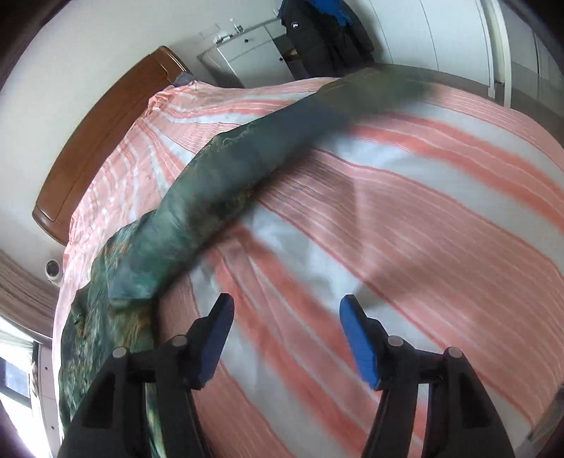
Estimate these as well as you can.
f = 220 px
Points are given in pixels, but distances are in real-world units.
Pixel column 316, row 223 lies at a distance from pixel column 289, row 288 of about 0.055 m.
Comparing pixel column 257, row 222 with pixel column 316, row 223, the object at greater depth is pixel column 257, row 222.
Measured from the camera, pixel column 398, row 191 is 0.139 m away.
Of pixel column 422, row 392 and pixel column 295, row 270, the camera is farther from pixel column 295, row 270.
Relative to the camera, pixel column 433, row 117 sits at a depth of 0.144 m.
Pixel column 289, row 288 is at a depth of 0.153 m.
